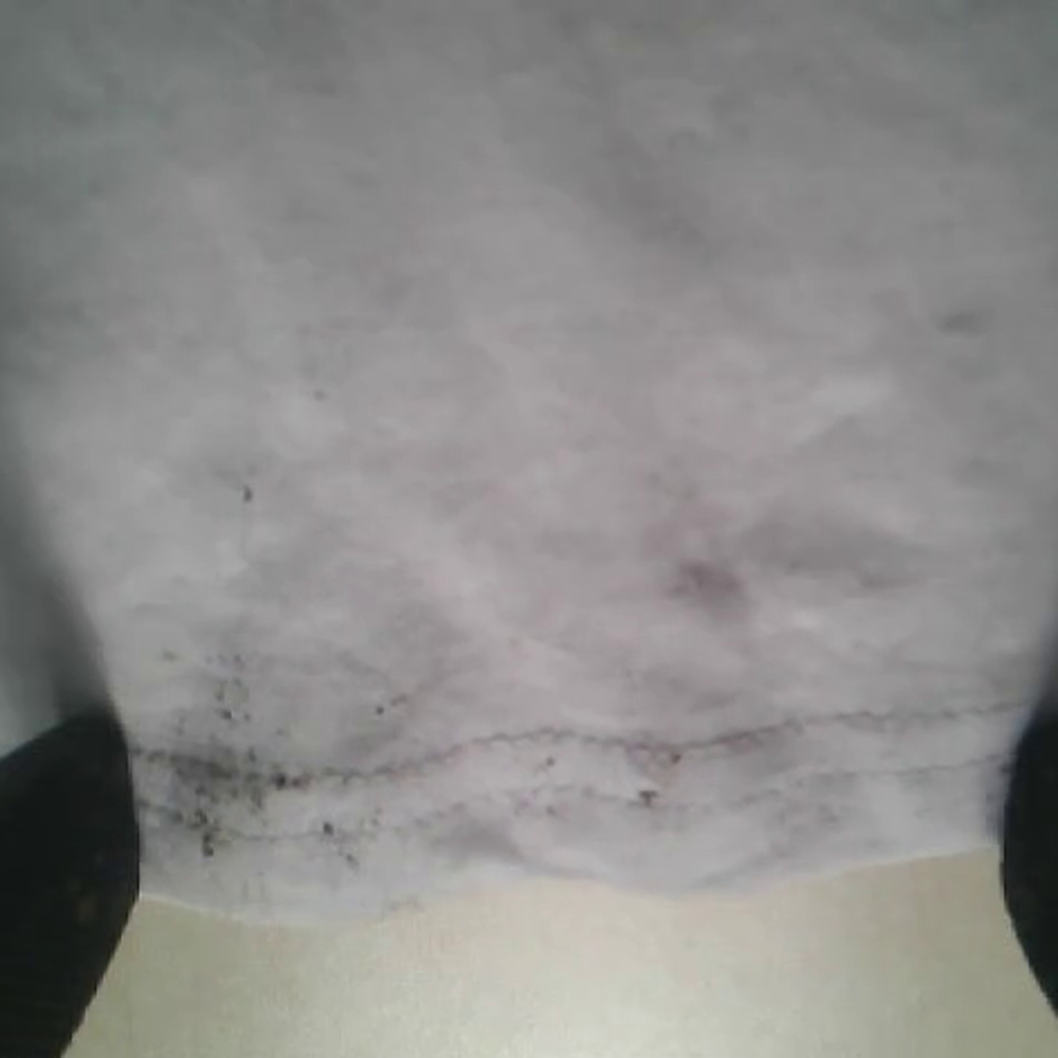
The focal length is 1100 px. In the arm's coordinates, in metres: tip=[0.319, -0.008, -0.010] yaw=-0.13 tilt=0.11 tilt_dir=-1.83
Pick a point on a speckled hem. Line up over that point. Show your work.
Speckled hem: at (573, 762)
Where the gripper would land: (582, 785)
Error right in the image ≈ -0.001 m
Error up in the image ≈ 0.003 m
Image right, in the arm's axes = (cos(yaw), sin(yaw)) = (cos(-0.13), sin(-0.13)) = (0.992, -0.130)
Image up, in the arm's axes = (-sin(yaw), cos(yaw)) = (0.130, 0.992)
Move = error right × image right + error up × image up = -0.001 × (0.992, -0.130) + 0.003 × (0.130, 0.992) = (-0.001, 0.003) m
Target = tip + move = (0.319, -0.008) + (-0.001, 0.003) = (0.318, -0.005) m
Length of the move = √((-0.001)² + 0.003²) = 0.003 m
Lined up before the move (within 0.02 m)? 0.003 < 0.02, so yes
